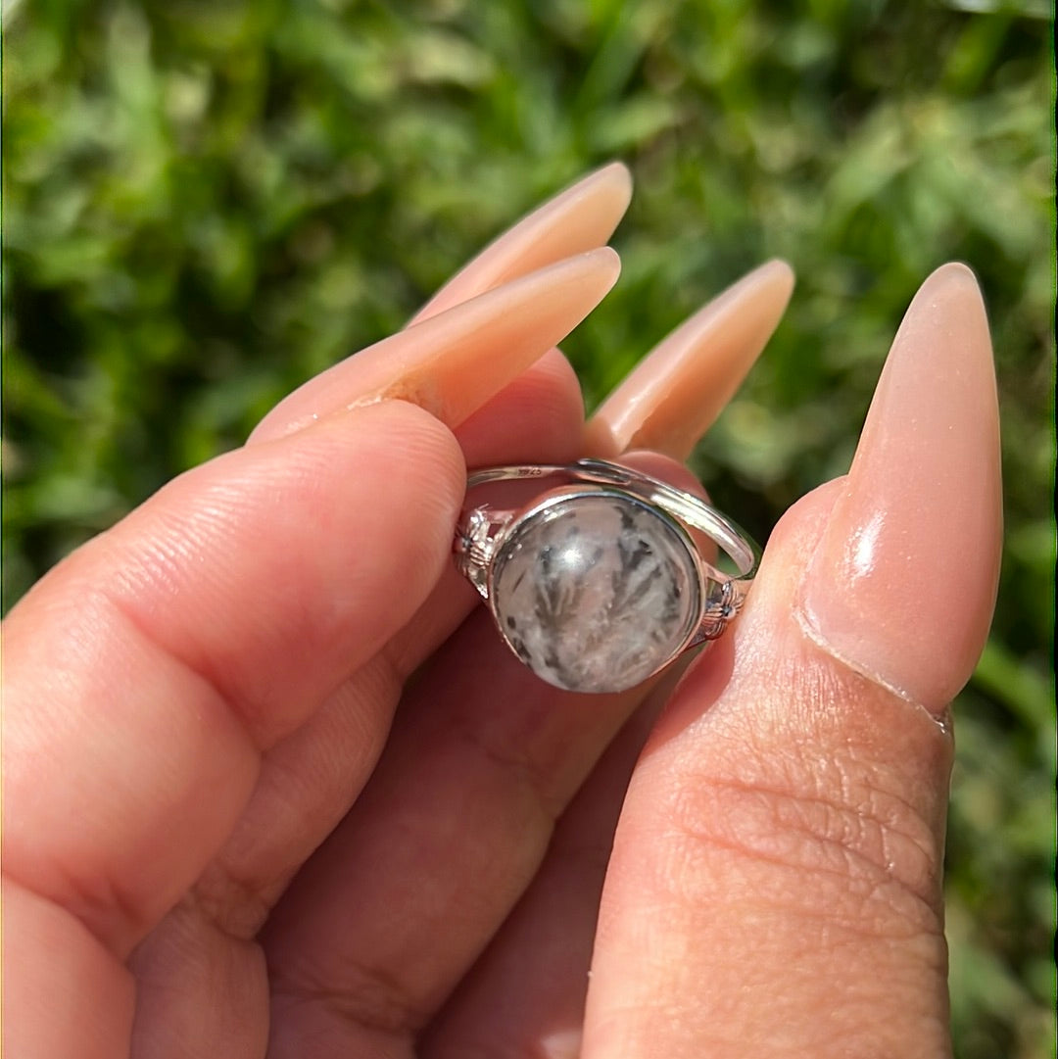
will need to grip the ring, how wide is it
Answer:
2.0 centimeters.
